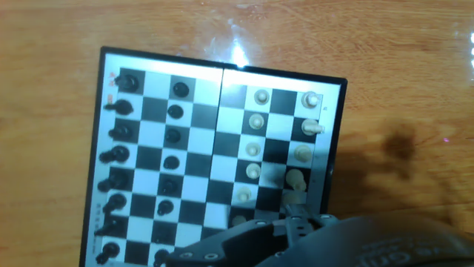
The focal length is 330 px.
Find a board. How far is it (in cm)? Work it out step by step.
Location: (172, 186)
Opposite edges: (91, 156), (328, 187)
Span in the image = sqrt((328 - 91)^2 + (187 - 156)^2) = 239 px
Physical span ≈ 21.6 cm
Depth = focal length * physical span / span in the image = 330 * 21.6 / 239 = 29.8 cm
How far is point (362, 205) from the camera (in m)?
0.316
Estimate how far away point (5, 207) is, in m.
0.323
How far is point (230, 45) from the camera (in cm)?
30.7
